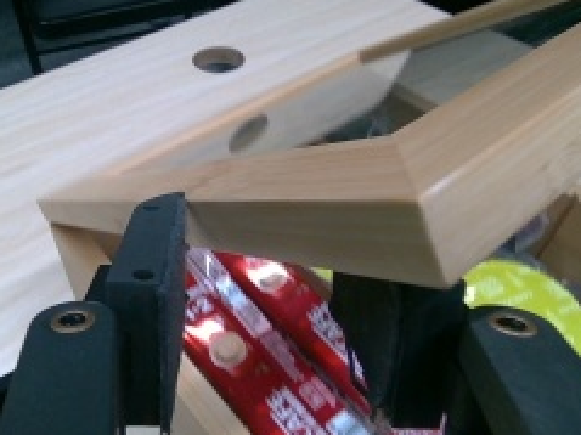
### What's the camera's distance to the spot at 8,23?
1.816 m.

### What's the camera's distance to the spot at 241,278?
0.236 m.

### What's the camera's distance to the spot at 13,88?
0.446 m.

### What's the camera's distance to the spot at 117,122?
0.423 m.

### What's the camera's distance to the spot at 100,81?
0.464 m.

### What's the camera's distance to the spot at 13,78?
1.568 m.

